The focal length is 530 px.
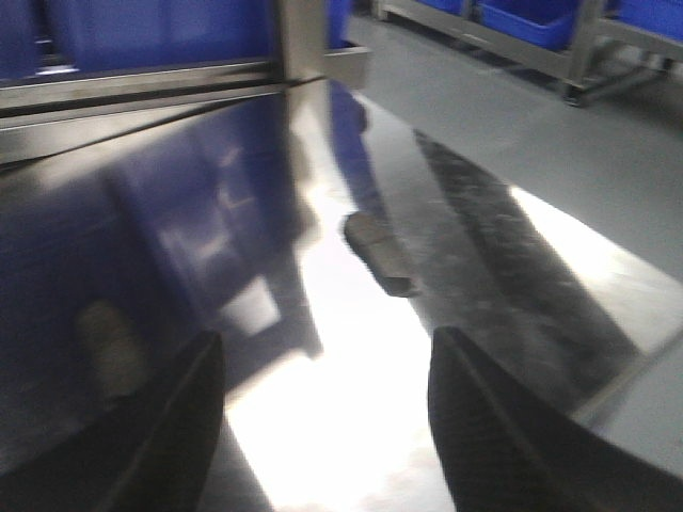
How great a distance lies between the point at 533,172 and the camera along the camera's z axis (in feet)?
6.82

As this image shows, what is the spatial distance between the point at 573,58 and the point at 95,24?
7.566 feet

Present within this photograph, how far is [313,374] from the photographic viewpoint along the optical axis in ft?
1.24

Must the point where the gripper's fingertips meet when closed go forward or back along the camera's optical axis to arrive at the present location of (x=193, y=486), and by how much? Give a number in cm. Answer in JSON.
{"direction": "back", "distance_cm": 2.4}

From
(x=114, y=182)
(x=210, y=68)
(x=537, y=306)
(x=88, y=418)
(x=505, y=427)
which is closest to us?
(x=505, y=427)

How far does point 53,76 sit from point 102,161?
4.90 inches

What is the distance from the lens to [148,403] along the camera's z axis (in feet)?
0.28

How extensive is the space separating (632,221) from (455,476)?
79.71 inches

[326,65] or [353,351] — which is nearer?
[353,351]

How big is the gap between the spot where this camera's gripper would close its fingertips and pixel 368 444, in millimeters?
243

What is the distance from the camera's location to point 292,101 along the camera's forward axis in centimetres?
71.8

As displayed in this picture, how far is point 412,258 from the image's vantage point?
1.549ft

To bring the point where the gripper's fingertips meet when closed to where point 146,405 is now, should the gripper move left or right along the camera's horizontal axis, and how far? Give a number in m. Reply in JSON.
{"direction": "left", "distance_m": 0.029}

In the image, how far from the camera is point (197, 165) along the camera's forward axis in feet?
1.94

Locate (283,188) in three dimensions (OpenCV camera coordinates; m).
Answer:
(-0.048, -0.047, 0.558)

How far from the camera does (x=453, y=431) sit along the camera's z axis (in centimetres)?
10.5

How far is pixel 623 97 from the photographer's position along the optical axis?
2.56 metres

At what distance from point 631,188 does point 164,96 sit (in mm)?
1875

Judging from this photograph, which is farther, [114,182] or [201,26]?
[201,26]

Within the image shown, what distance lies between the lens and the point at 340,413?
35.5 cm

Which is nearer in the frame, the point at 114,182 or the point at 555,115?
the point at 114,182

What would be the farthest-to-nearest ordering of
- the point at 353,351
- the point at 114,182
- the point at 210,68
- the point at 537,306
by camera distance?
the point at 210,68 → the point at 114,182 → the point at 537,306 → the point at 353,351

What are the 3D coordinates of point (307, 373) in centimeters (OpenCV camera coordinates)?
(-1.5, 10.1, 37.8)

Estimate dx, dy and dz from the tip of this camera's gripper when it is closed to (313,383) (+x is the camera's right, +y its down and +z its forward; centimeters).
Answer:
(-1.1, 7.6, 25.1)

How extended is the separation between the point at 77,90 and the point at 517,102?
2279 mm

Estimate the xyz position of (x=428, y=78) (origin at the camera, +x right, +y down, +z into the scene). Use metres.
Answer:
(0.514, -0.798, 2.741)

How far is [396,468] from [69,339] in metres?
0.25
